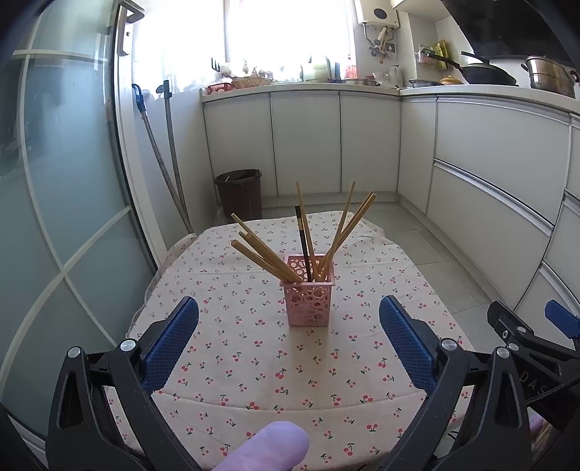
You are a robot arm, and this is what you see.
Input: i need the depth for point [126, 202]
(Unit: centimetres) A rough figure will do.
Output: About 42 centimetres from the camera.
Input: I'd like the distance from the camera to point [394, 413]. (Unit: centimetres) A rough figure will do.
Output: Approximately 20 centimetres.
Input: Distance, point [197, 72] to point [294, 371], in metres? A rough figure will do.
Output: About 1.47 metres, straight-line.
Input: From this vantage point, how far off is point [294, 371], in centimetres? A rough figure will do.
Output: Its depth is about 29 centimetres.
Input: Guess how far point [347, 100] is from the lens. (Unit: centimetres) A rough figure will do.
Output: 111 centimetres.
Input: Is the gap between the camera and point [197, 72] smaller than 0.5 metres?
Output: No.
